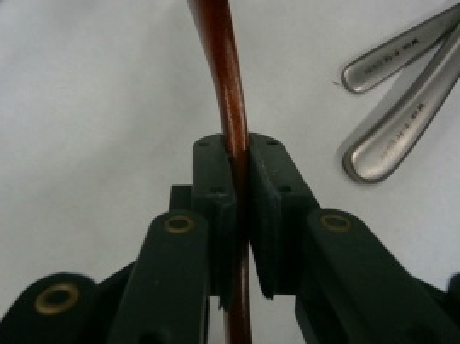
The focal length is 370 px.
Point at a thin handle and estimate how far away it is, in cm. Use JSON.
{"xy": [389, 58], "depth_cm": 15.3}
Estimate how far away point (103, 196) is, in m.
0.126
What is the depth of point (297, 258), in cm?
6.5
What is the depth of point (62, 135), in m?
0.128
